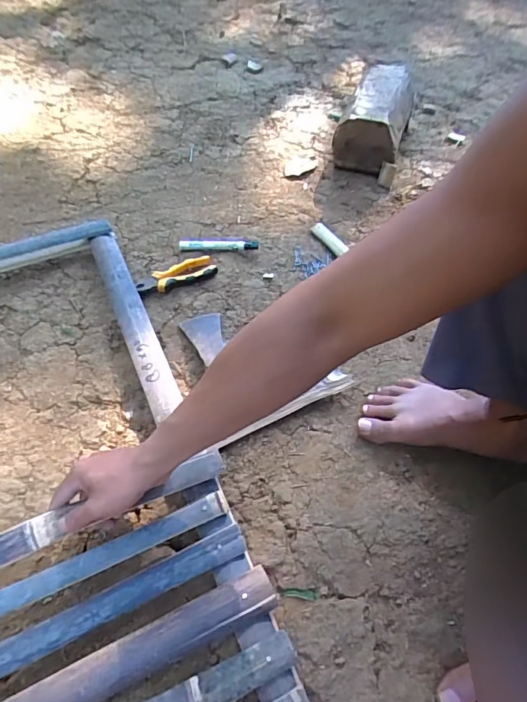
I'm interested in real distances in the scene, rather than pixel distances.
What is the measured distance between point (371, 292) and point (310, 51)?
1.29 metres

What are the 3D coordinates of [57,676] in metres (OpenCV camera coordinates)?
(-0.199, 0.314, 0.441)

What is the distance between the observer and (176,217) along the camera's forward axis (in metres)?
0.89

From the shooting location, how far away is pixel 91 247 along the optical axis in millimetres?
797

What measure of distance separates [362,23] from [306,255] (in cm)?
109.1

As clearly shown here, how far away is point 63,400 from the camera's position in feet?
2.17

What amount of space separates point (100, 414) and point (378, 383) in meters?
0.41

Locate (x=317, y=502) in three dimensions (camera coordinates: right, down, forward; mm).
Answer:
(68, 190, 574)

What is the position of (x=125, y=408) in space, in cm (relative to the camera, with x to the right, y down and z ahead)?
(-19.7, 8.2, 65.1)

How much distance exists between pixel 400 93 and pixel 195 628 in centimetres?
107.5

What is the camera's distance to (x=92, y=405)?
658 millimetres

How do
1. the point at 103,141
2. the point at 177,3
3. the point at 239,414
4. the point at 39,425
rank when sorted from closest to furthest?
the point at 239,414 → the point at 39,425 → the point at 103,141 → the point at 177,3

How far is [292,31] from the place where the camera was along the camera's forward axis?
1.40 m

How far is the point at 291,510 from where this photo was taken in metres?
0.57

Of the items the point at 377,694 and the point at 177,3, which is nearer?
the point at 377,694

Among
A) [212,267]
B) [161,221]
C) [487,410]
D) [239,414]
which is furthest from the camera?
[161,221]

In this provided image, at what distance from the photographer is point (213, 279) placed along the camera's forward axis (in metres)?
0.79

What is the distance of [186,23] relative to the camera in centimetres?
145.1

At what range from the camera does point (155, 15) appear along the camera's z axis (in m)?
1.47

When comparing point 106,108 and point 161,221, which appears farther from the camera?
point 106,108

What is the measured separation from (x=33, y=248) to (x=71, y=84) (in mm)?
672

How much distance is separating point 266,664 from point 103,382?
0.42 meters

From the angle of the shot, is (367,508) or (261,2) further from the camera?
(261,2)
